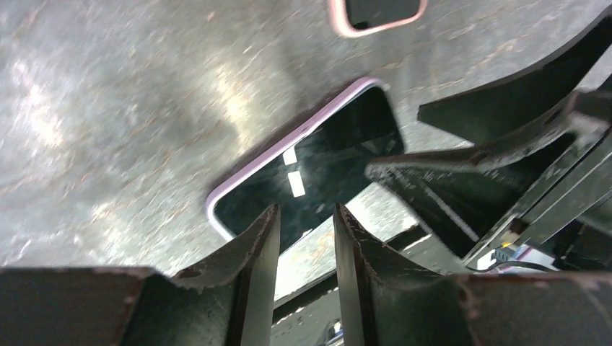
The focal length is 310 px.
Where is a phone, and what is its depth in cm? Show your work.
Location: (304, 176)
Opposite edges: (225, 238), (392, 111)
Apparent size = √((392 - 225)² + (238 - 111)²) = 210 px
Actual size ≈ 15.6 cm
Depth = focal length · actual size / apparent size = 310 · 15.6 / 210 = 23.0 cm
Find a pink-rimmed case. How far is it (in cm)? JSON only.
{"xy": [364, 83], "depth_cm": 22.5}
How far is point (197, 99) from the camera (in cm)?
17.9
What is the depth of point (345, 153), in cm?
24.1
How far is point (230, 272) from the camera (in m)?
0.074
